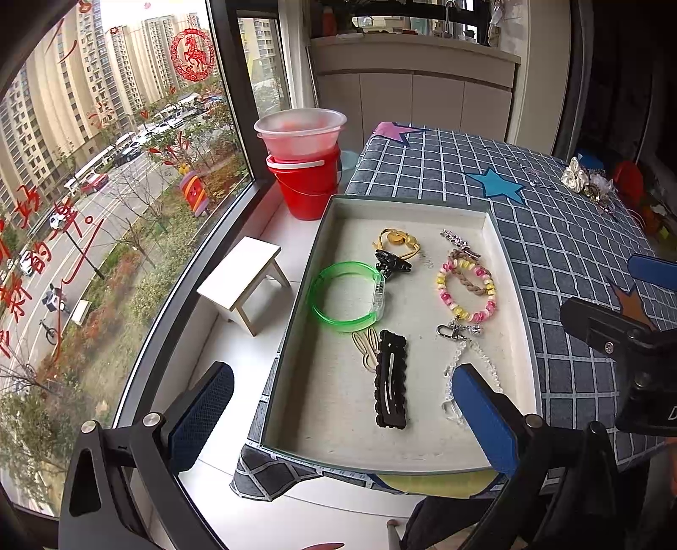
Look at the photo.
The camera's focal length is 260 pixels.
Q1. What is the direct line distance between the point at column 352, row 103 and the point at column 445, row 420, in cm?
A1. ~155.5 centimeters.

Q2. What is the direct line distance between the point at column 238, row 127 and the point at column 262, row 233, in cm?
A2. ~53.9 centimeters.

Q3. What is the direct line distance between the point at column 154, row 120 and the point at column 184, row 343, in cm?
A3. ~75.7 centimeters.

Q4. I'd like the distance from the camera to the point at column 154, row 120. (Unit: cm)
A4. ~53.4 centimeters.

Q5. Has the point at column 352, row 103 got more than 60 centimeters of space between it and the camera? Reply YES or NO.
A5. YES.

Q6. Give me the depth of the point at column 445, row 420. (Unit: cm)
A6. ~17.8 centimeters.

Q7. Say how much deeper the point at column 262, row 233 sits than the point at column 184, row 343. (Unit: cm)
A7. ~46.3 centimeters.

